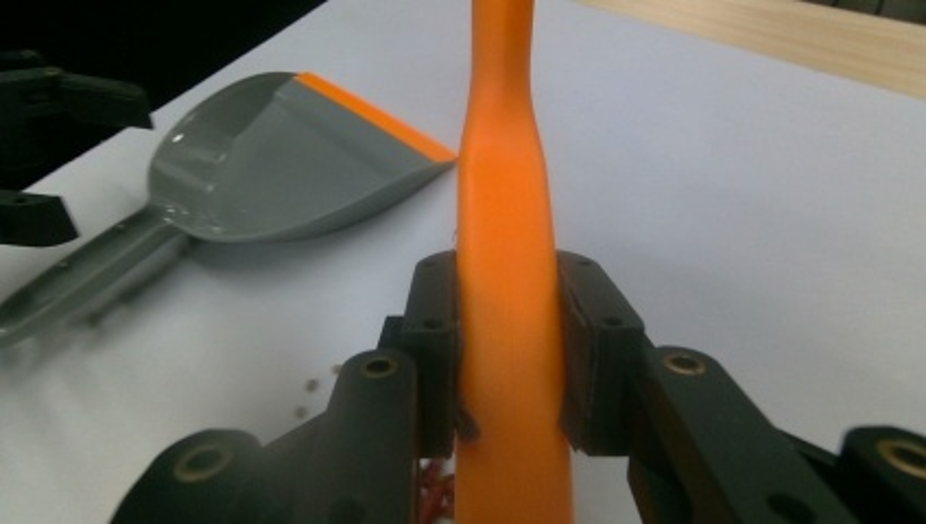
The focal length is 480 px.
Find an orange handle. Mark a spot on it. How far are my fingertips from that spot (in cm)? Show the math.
Where the fingertips would meet: at (499, 288), depth ≈ 11.2 cm
Orange handle: at (512, 463), depth ≈ 7.7 cm
Ahead = object depth - fingertip depth = 7.7 - 11.2 = -3.5 cm
Right of the fingertips ≈ -0.1 cm
Down from the fingertips ≈ 2.7 cm
Total distance = √(ahead² + right² + down²) = √((-3.5)² + (-0.1)² + 2.7²) = 4.4 cm
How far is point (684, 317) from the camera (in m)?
0.210
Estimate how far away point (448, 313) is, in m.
0.080
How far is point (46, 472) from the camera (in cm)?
22.8
